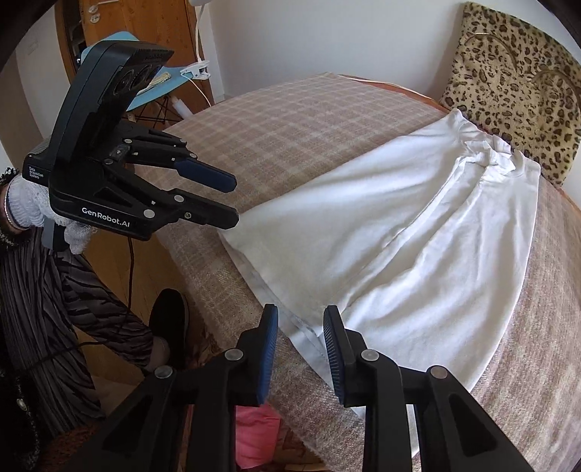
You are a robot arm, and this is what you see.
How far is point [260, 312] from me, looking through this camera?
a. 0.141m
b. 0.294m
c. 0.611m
a
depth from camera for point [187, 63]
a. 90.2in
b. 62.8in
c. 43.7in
c
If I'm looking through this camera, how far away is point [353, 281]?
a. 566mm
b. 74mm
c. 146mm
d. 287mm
c
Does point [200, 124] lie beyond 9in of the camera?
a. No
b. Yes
b
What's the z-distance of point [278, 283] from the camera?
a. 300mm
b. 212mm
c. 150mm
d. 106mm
c
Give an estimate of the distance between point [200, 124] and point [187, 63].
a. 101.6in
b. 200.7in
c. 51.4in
c
